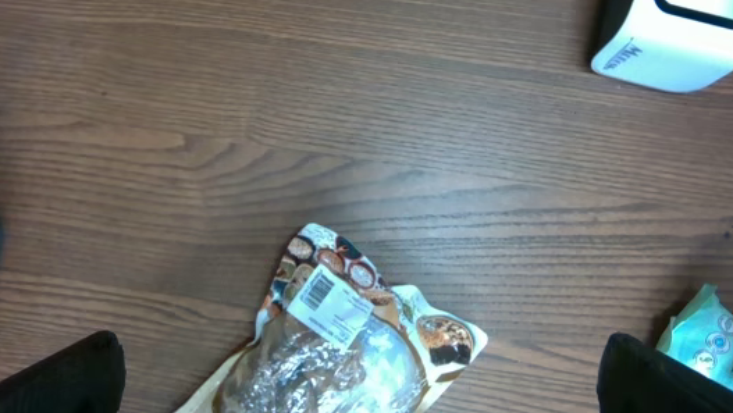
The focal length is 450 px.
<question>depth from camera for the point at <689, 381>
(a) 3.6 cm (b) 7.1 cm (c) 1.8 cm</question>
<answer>b</answer>
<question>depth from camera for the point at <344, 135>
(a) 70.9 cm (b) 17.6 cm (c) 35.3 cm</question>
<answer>c</answer>
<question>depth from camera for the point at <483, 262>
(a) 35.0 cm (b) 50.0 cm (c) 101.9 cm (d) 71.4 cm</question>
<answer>a</answer>
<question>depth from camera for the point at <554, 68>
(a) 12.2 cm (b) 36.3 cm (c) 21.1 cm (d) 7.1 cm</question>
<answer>b</answer>
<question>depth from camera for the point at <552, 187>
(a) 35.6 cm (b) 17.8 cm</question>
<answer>a</answer>
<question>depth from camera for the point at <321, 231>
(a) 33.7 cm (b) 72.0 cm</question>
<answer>a</answer>
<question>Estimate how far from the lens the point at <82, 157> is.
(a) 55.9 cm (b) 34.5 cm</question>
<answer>b</answer>
